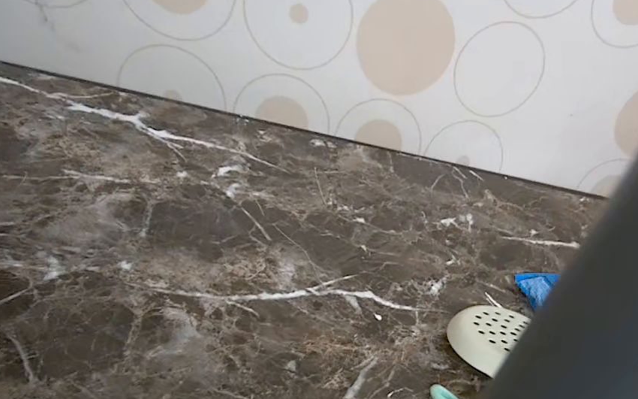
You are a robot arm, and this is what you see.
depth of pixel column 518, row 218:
53.3cm
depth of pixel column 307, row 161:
52.1cm
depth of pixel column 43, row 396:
31.5cm
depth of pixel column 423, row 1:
51.7cm
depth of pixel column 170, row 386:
33.0cm
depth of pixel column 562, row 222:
54.6cm
